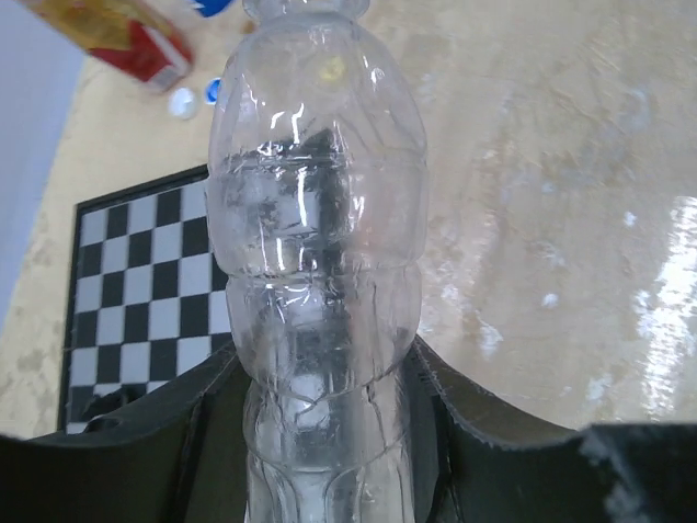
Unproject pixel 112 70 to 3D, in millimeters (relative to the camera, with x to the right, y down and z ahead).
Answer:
(-291, -235, 527)

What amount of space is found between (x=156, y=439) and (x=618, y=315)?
10.88 inches

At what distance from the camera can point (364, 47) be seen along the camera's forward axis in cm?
9.5

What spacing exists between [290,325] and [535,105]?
0.944 ft

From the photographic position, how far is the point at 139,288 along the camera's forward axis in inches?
15.98

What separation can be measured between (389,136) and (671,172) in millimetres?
257

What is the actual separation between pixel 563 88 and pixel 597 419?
0.729ft

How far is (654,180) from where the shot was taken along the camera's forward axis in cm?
26.3

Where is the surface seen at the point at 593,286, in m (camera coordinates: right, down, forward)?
(0.156, 0.016, 0.267)

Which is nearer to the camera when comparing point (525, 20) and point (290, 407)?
point (290, 407)

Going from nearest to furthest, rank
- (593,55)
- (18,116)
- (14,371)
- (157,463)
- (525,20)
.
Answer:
(157,463) < (593,55) < (525,20) < (14,371) < (18,116)

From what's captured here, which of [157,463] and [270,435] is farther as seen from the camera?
[270,435]

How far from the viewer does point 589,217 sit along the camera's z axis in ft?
0.90

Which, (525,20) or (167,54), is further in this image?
(167,54)

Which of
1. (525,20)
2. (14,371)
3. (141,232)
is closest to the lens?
(525,20)

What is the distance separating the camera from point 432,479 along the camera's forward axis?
8.1cm

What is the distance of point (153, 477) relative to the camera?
0.06 meters

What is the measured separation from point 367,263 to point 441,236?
234 mm

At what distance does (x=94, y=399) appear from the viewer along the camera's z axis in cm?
35.9

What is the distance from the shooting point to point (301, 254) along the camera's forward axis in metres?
0.09

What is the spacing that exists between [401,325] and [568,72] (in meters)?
0.28

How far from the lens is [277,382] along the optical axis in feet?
0.30

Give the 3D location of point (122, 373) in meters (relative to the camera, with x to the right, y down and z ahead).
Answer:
(-0.210, 0.104, 0.395)
